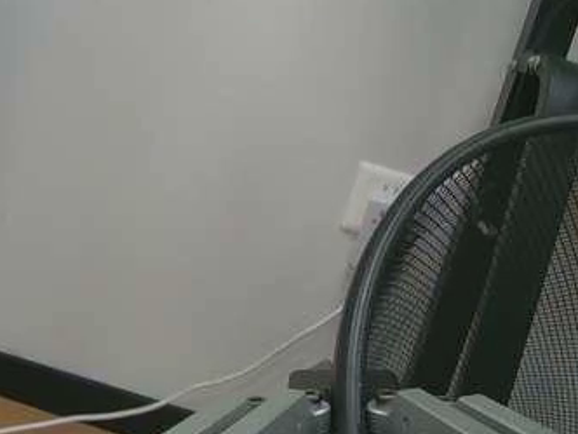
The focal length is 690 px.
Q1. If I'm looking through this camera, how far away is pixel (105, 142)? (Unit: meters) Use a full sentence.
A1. From the lens, pixel (105, 142) is about 0.835 m away.

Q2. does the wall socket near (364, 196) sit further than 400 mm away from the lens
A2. yes

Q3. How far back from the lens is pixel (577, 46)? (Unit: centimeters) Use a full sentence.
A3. Pixel (577, 46) sits 76.2 cm from the camera.

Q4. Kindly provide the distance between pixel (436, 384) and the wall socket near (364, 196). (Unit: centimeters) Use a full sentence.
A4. The vector from pixel (436, 384) to the wall socket near (364, 196) has a length of 23.0 cm.

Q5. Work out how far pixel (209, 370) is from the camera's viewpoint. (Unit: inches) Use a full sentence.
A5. Relative to the camera, pixel (209, 370) sits at a depth of 34.5 in.

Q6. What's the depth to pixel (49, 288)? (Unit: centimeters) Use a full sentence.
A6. The camera sees pixel (49, 288) at a depth of 87.7 cm.

